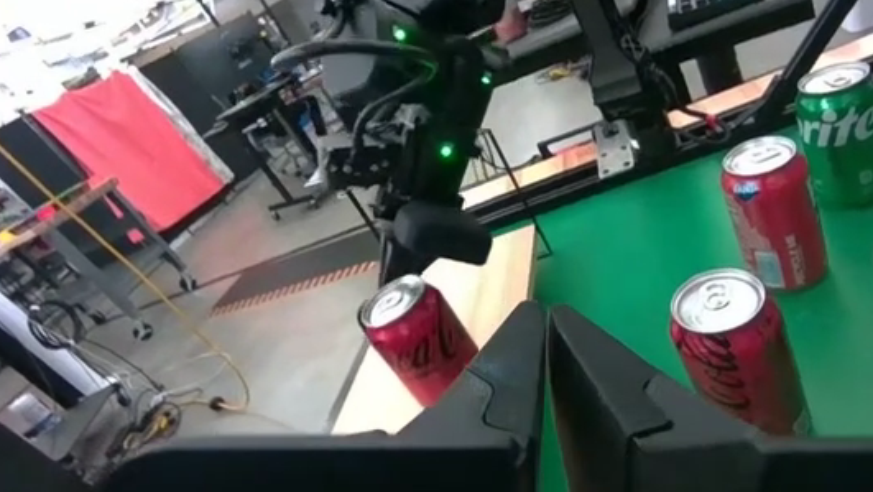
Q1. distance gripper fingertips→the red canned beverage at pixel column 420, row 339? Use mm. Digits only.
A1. 303

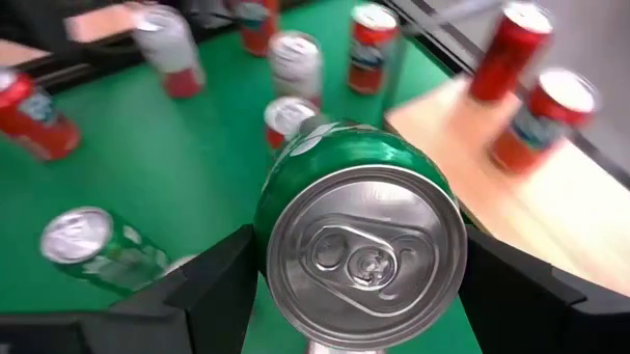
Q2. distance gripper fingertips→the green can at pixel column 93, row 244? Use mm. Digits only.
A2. 284

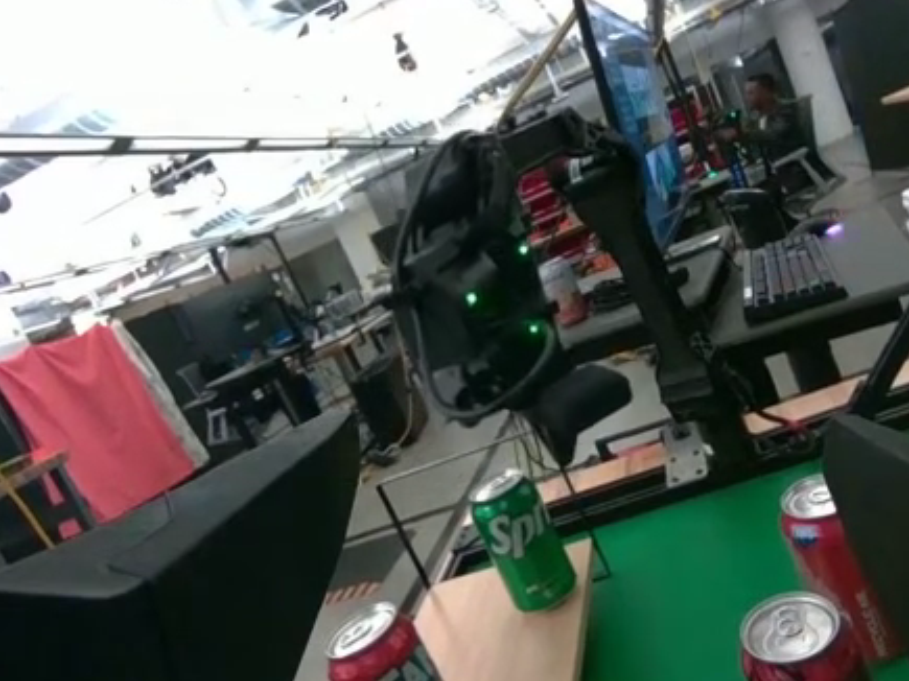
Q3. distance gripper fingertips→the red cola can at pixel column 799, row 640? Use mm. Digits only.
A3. 320

